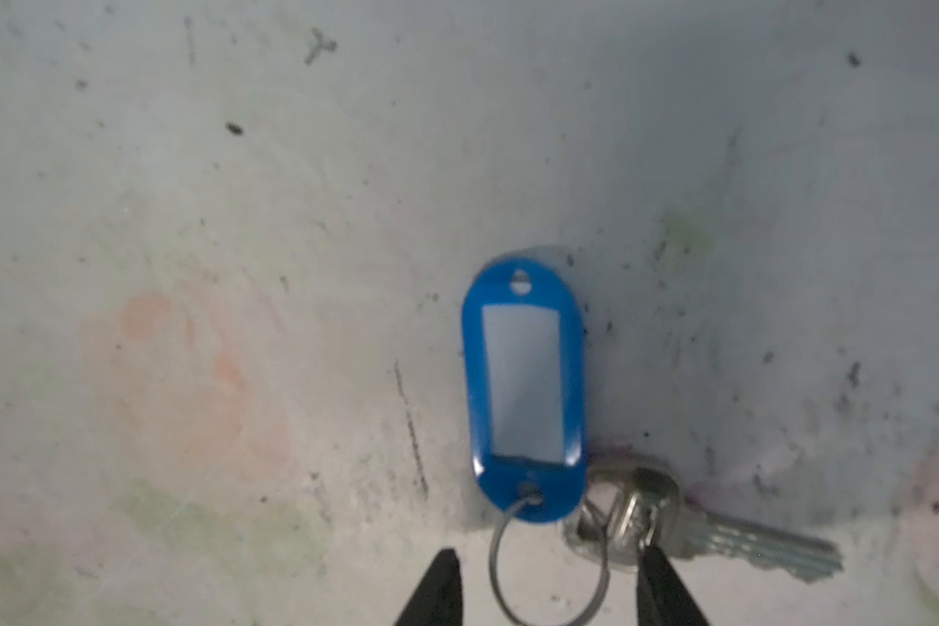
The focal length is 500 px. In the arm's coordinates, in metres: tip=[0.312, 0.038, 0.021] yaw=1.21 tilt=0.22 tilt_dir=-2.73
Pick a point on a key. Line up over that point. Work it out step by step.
Key: at (651, 516)
Going straight down, the gripper lands at: (544, 537)
Gap right in the image ≈ 0.021 m
Gap up in the image ≈ 0.010 m
Image right, in the arm's axes = (cos(yaw), sin(yaw)) = (cos(1.21), sin(1.21)) = (0.353, 0.936)
Image up, in the arm's axes = (-sin(yaw), cos(yaw)) = (-0.936, 0.353)
Move = gap right · image right + gap up · image up = 0.021 · (0.353, 0.936) + 0.010 · (-0.936, 0.353) = (-0.002, 0.023) m
Target = tip + move = (0.312, 0.038) + (-0.002, 0.023) = (0.310, 0.061) m
Distance to move = √((-0.002)² + 0.023²) = 0.023 m
Already lined up (within 0.02 m)? 0.023 ≥ 0.02, so no
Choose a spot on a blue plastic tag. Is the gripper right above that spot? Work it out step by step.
Blue plastic tag: at (523, 332)
Going straight down, the gripper lands at: (544, 537)
Gap right in the image ≈ -0.003 m
Gap up in the image ≈ 0.044 m
Image right, in the arm's axes = (cos(yaw), sin(yaw)) = (cos(1.21), sin(1.21)) = (0.353, 0.936)
Image up, in the arm's axes = (-sin(yaw), cos(yaw)) = (-0.936, 0.353)
Move = gap right · image right + gap up · image up = -0.003 · (0.353, 0.936) + 0.044 · (-0.936, 0.353) = (-0.042, 0.013) m
Target = tip + move = (0.312, 0.038) + (-0.042, 0.013) = (0.270, 0.051) m
Distance to move = √((-0.042)² + 0.013²) = 0.044 m
Lined up (within 0.02 m)? 0.044 ≥ 0.02, so no
